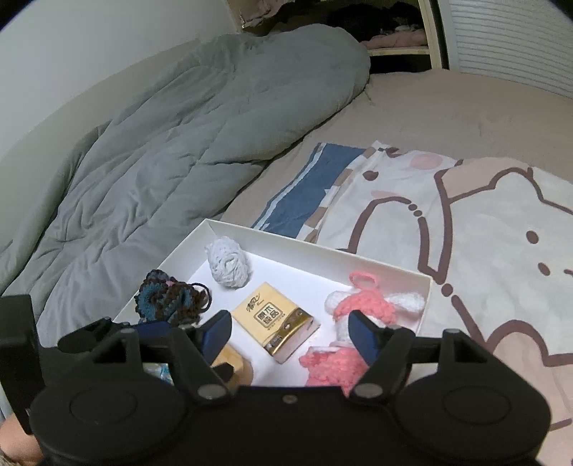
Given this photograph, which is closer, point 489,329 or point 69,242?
point 489,329

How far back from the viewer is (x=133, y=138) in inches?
20.53

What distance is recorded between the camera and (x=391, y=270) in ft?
0.722

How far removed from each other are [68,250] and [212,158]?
344 mm

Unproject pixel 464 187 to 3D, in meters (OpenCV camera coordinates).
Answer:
(0.234, -0.085, 0.303)

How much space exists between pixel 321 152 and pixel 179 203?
0.896 ft

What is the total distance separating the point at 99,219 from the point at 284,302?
0.427 m

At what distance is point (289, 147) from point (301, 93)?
15.4cm

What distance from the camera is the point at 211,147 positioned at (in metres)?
0.439

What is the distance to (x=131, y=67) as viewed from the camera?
0.627 meters

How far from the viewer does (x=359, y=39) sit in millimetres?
783

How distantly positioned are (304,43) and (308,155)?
1.571 ft

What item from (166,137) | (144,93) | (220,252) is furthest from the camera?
(144,93)

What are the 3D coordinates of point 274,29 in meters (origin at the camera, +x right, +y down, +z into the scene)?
(-0.078, -0.964, 0.874)

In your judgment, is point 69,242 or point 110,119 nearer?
point 69,242

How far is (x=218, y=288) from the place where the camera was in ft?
1.078

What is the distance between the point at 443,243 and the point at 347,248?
11.3 centimetres

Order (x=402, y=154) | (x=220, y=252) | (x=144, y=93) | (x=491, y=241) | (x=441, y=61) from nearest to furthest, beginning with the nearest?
1. (x=491, y=241)
2. (x=220, y=252)
3. (x=402, y=154)
4. (x=144, y=93)
5. (x=441, y=61)

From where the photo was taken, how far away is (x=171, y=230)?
384 mm

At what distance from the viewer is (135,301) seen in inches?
10.78

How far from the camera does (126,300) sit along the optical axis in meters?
0.325

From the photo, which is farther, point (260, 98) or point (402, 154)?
point (260, 98)

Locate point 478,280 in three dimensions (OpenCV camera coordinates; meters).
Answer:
(0.185, 0.031, 0.219)
